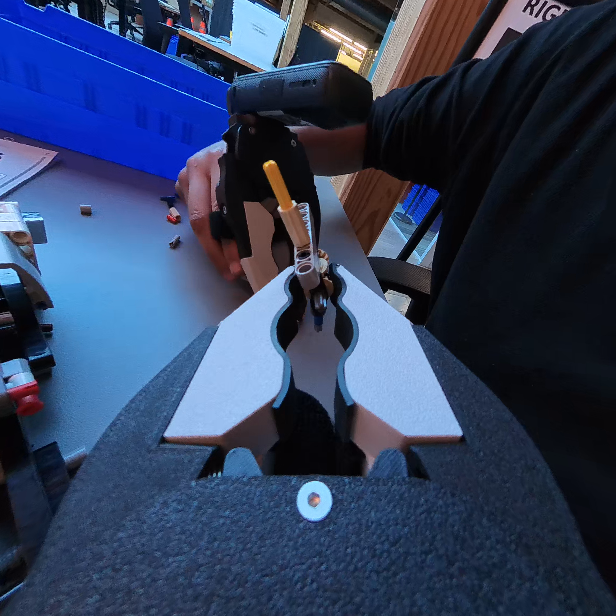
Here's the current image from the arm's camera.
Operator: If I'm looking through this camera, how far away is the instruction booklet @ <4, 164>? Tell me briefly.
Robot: 27.3 centimeters, roughly.
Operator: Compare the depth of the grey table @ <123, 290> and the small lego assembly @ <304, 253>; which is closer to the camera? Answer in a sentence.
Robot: The small lego assembly is nearer the lens.
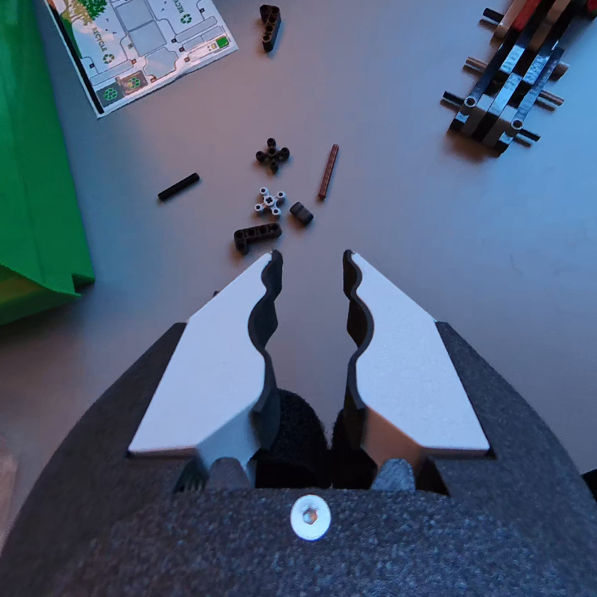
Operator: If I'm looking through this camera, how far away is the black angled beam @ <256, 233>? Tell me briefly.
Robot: 21.6 centimeters, roughly.
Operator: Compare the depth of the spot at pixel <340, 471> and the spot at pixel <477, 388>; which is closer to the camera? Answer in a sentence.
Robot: The spot at pixel <477, 388> is nearer the lens.
